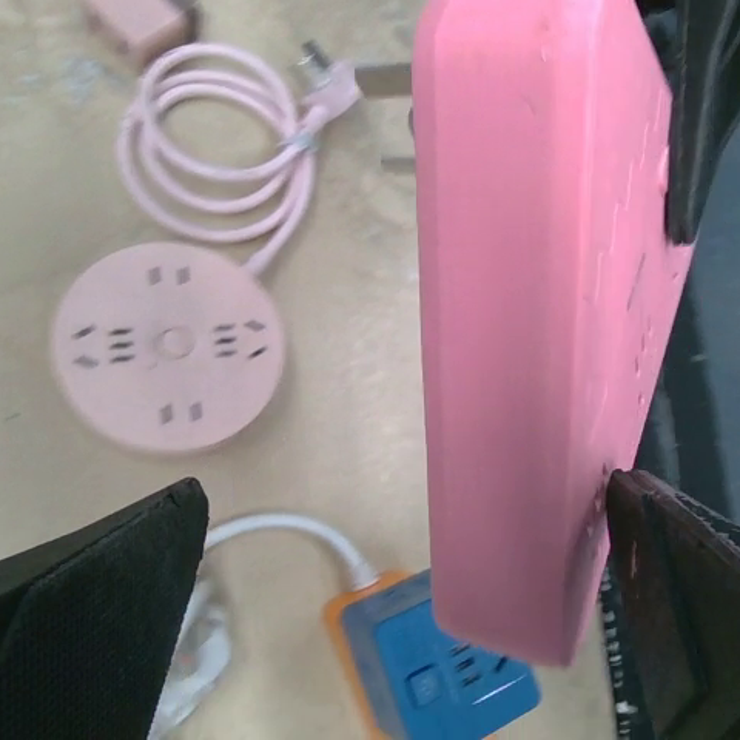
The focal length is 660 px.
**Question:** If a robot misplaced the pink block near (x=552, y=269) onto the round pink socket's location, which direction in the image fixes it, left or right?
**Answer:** right

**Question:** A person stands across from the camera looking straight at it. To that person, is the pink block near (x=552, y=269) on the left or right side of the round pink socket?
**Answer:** left

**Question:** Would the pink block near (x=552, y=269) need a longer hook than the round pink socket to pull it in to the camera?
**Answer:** no

